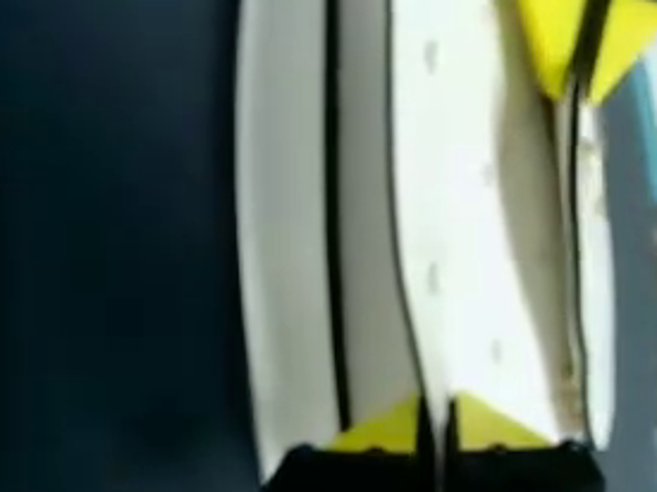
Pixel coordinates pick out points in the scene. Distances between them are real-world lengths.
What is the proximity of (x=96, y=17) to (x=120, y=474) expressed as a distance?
0.349 feet

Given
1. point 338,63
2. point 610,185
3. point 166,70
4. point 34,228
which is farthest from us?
point 610,185

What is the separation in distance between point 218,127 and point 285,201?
0.088 feet

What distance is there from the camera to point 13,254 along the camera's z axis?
0.310 feet

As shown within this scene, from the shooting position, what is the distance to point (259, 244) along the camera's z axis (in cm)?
13.3

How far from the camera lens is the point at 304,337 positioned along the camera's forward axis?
13.7 centimetres

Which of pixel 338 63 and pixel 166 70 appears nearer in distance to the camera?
pixel 166 70

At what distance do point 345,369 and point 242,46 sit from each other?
9.4cm

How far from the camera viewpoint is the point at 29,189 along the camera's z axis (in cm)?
9.7

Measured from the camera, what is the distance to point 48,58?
99 millimetres

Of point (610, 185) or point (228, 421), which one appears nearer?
point (228, 421)

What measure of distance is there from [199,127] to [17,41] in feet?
0.173

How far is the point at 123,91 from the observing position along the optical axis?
11.2cm

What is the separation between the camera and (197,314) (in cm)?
12.4

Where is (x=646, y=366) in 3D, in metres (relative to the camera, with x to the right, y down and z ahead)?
(0.271, 0.113, 0.374)

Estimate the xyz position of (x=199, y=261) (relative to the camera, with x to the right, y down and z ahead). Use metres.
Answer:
(-0.032, 0.004, 0.125)

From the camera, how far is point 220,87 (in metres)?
0.131

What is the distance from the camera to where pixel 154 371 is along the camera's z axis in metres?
0.115

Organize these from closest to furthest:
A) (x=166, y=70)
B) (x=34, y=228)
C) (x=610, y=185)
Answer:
1. (x=34, y=228)
2. (x=166, y=70)
3. (x=610, y=185)

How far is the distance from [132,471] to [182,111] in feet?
0.291

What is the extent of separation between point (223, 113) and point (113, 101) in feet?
0.106

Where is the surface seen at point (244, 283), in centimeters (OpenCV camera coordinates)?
(-2.2, 1.0, 13.3)

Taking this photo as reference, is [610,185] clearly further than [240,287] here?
Yes
